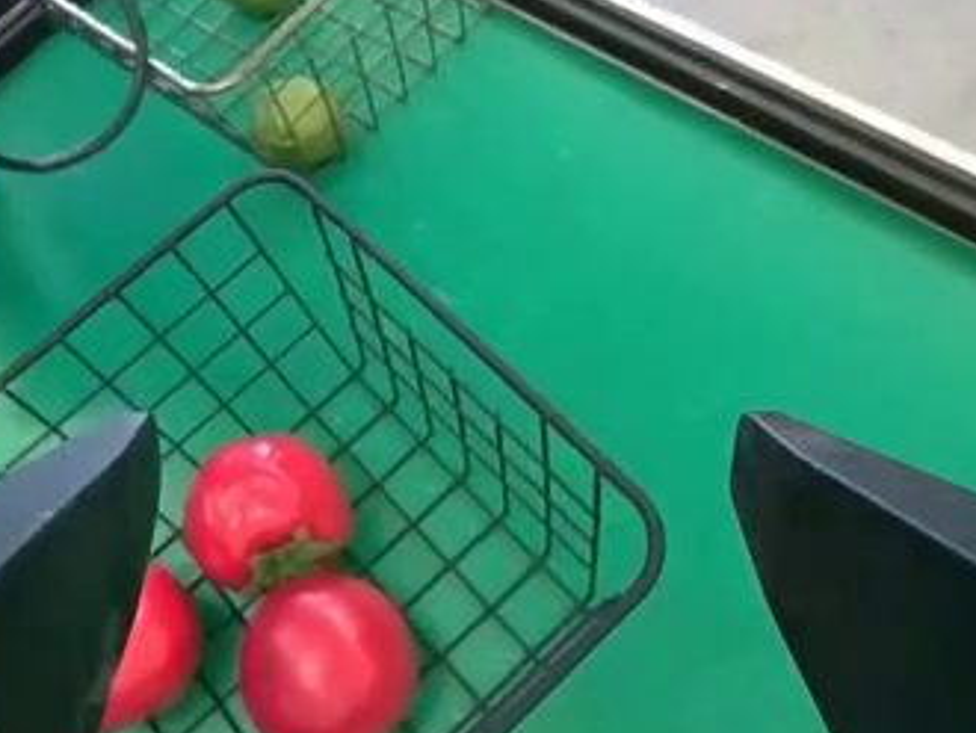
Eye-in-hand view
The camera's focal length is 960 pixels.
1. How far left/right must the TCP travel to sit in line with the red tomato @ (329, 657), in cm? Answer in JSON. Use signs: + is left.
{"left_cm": 3.3}
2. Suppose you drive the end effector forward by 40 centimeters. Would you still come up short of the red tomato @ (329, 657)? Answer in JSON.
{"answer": false}
